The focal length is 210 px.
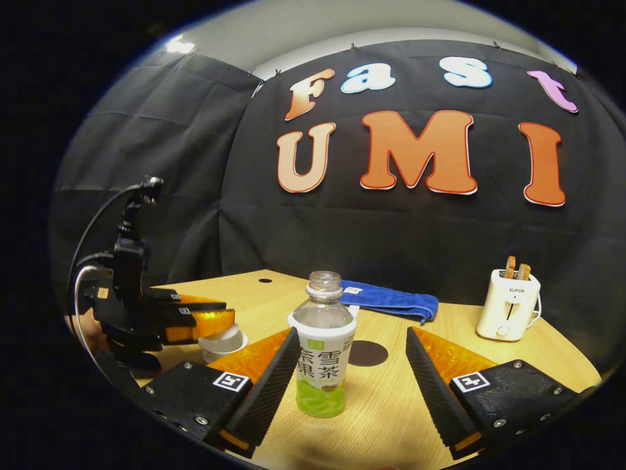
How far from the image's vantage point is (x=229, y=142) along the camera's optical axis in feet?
3.06

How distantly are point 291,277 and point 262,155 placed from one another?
1.942 ft

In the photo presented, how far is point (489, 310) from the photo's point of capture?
0.27 metres

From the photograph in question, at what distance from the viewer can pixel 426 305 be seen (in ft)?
1.36

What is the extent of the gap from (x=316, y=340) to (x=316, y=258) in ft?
1.86

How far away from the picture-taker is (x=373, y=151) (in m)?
0.55

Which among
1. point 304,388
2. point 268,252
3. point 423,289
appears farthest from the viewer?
point 268,252

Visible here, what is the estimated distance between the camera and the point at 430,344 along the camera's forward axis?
97 millimetres

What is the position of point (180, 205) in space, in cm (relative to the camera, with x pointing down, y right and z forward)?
(-16.3, -67.3, 88.4)

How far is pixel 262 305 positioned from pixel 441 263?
0.49m

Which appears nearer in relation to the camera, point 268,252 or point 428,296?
point 428,296

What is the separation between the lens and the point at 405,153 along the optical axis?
493mm

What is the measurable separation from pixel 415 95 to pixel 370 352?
0.79 m

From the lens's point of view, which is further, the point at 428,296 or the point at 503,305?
the point at 428,296

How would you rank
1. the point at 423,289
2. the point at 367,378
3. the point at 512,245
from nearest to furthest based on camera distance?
the point at 367,378 → the point at 512,245 → the point at 423,289

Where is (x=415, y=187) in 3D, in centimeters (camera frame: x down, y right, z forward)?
(-14.8, 26.6, 49.3)

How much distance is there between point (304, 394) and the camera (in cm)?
16.3

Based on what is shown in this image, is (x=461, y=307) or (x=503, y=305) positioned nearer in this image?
(x=503, y=305)

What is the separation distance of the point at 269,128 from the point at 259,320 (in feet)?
2.82

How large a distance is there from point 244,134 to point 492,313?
123.9 centimetres

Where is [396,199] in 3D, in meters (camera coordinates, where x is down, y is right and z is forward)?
(-0.113, 0.226, 0.530)

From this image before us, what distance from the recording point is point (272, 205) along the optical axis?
0.80 m

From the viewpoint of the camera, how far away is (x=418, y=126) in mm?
463
